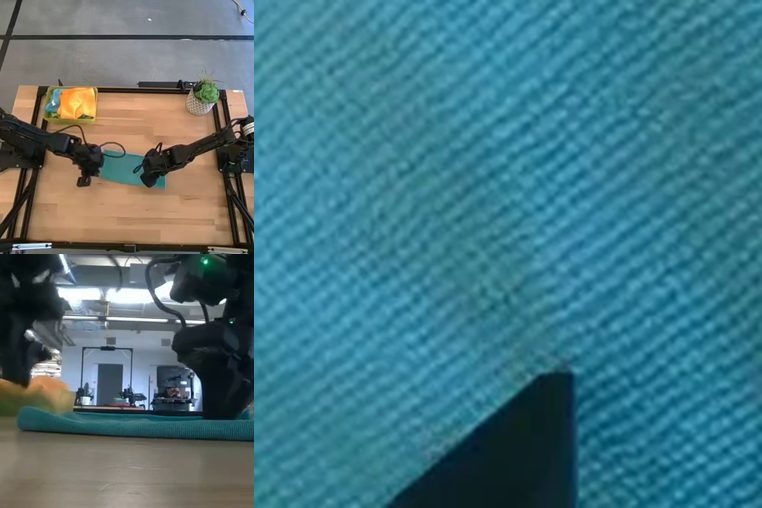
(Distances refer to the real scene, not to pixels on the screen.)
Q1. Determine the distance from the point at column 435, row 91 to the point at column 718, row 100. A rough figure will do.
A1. approx. 0.03 m

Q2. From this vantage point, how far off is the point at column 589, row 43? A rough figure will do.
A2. approx. 0.11 m

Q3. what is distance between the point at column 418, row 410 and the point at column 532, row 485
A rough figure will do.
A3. approx. 0.05 m

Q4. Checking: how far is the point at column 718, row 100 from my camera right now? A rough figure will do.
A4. approx. 0.11 m

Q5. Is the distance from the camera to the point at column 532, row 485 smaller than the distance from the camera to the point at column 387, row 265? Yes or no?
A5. yes

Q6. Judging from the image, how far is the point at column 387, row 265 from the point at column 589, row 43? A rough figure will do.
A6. approx. 0.04 m

